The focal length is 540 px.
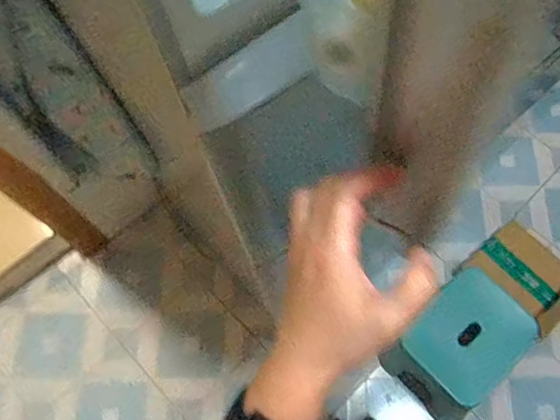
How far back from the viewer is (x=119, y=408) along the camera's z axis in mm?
1344

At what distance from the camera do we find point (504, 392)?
1249mm

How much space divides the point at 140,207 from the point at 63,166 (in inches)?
16.58

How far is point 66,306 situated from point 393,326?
1.383m

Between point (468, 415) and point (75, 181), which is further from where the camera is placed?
point (468, 415)

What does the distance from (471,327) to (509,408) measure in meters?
0.280

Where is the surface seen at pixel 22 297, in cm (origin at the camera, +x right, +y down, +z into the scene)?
(-67.9, 23.5, 151.1)

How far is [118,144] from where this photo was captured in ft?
3.445

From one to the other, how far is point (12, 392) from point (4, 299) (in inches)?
9.69

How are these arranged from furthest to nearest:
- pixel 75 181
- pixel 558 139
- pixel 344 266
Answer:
pixel 558 139, pixel 75 181, pixel 344 266

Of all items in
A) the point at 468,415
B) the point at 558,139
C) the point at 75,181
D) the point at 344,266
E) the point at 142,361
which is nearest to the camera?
the point at 344,266

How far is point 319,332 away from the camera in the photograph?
302 mm

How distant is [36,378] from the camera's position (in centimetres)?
142.5

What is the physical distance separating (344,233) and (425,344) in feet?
3.015

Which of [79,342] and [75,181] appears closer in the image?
[75,181]

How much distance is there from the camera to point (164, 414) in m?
1.338

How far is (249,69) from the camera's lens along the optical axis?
2.770 ft

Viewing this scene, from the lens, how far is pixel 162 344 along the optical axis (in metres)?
1.388

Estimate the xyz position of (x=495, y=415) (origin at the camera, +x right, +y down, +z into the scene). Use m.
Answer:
(0.511, 0.489, 1.224)

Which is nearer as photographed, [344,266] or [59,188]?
[344,266]

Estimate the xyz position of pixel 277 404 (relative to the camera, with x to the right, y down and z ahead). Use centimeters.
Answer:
(-0.1, 11.2, 31.0)

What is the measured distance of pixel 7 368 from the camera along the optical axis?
1433 millimetres

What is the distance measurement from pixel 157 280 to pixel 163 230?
5.17 inches
